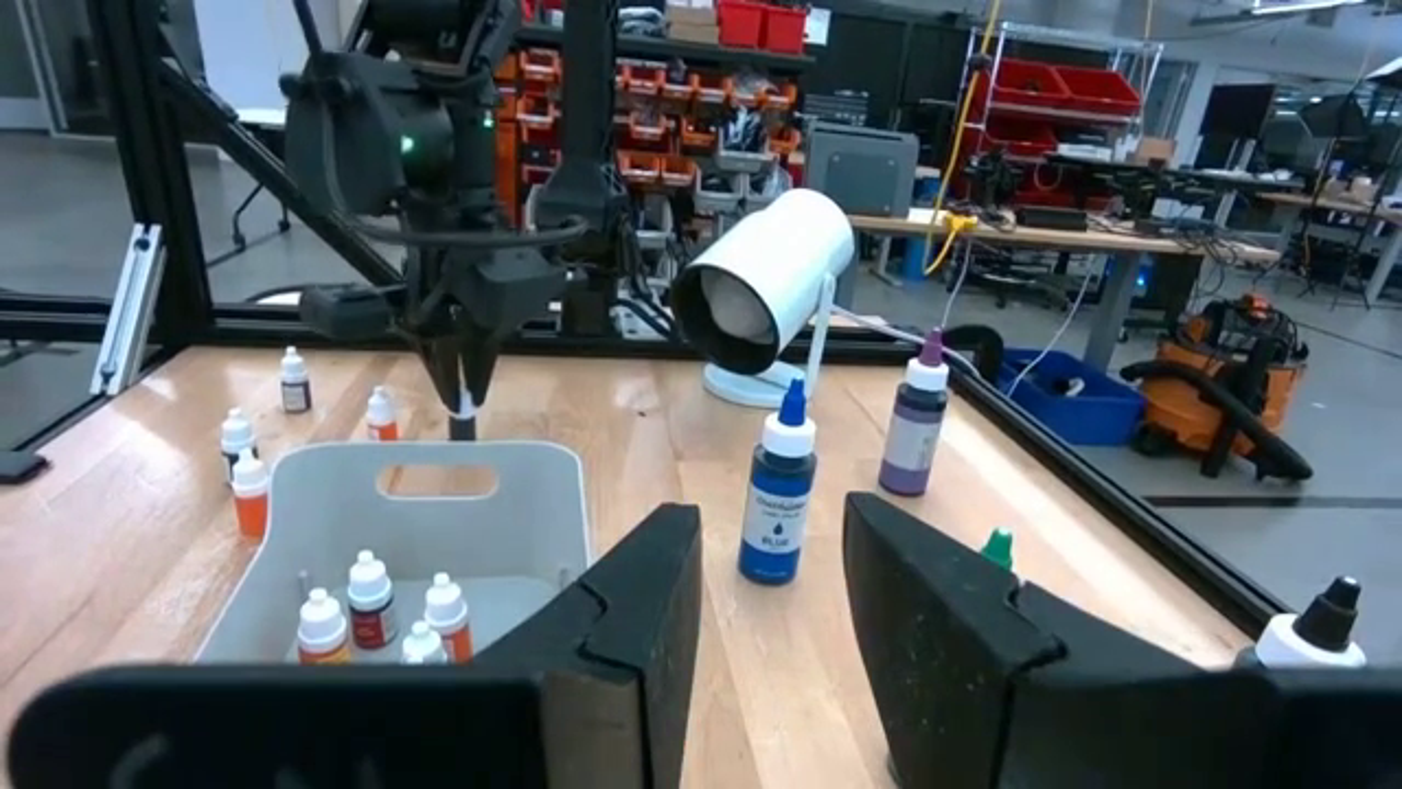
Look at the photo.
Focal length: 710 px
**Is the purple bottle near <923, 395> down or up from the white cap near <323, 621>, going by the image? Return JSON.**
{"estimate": "up"}

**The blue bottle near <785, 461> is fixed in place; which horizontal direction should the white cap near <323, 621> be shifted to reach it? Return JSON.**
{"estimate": "right"}

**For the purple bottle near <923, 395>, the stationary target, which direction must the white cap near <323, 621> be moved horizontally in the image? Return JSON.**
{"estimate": "right"}

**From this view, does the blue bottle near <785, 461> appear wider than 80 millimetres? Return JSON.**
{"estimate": false}

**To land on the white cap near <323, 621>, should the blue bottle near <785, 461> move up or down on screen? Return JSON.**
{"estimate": "down"}

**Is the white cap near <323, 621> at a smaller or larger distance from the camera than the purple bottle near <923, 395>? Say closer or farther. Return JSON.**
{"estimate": "closer"}

